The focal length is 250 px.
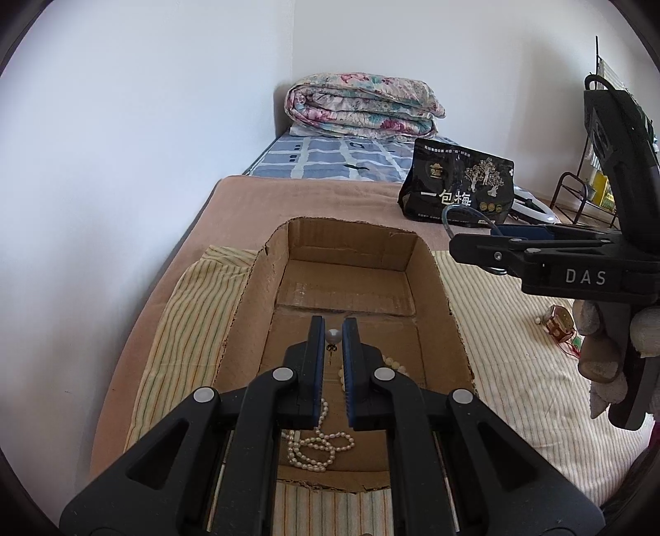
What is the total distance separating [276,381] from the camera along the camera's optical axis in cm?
7.4

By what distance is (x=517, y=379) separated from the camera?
0.653 ft

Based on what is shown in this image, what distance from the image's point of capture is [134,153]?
0.226 metres

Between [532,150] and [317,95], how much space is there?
1.776 m

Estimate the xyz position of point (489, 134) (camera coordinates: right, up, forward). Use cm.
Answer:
(115.0, 91.5, 141.4)

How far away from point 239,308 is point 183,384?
0.103 metres

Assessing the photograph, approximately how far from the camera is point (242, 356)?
0.179m

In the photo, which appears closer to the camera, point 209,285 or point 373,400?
point 373,400

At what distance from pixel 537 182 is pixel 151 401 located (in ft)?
8.451

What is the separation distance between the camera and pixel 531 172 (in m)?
1.560

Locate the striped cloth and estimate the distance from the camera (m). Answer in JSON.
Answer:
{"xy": [516, 371], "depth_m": 0.207}

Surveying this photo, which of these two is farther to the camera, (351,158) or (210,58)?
(351,158)

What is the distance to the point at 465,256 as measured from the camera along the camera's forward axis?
0.141m

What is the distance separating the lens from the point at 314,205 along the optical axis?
473 mm

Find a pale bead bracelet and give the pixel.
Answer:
[390,365]

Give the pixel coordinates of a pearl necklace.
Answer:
(318, 445)

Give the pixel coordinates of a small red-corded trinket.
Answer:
(559, 326)

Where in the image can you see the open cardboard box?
(437, 268)

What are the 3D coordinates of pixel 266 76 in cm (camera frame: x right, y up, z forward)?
(-24.1, 68.4, 74.3)

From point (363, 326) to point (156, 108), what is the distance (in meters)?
0.395

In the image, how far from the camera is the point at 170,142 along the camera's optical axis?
0.304 meters

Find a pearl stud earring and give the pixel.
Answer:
(332, 337)
